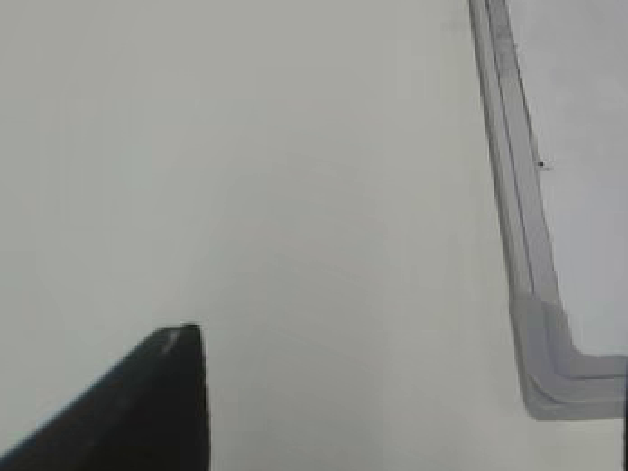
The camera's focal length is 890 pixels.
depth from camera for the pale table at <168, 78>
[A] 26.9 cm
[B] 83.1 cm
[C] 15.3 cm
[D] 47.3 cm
D
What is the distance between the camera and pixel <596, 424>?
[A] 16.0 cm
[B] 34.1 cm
B
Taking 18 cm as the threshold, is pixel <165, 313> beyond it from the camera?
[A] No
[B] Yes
B
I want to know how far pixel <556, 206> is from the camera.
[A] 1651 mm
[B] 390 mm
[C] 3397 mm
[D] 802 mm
B
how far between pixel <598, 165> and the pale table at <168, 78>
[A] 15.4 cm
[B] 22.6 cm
B
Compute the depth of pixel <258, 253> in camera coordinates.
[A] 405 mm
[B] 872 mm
A
